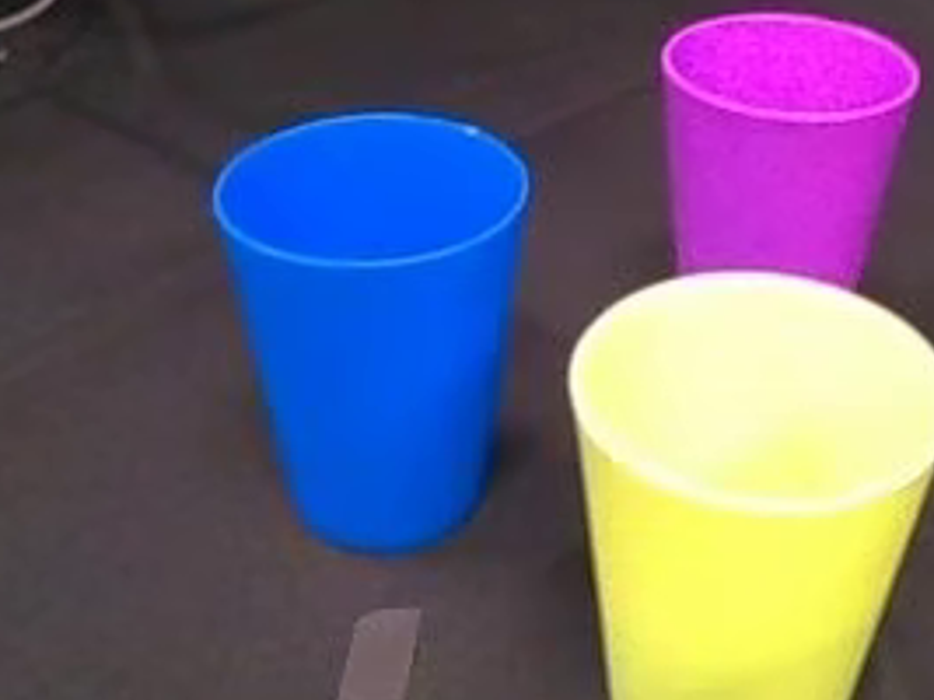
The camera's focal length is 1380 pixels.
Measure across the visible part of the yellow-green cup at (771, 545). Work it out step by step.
True size ≈ 5.5 cm
Opposite edges: (583, 476), (892, 590)
Size in pixels = √((892 − 583)² + (590 − 476)²) = 329 px
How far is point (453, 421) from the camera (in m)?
0.287
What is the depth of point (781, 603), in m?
0.218
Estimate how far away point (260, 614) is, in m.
0.287
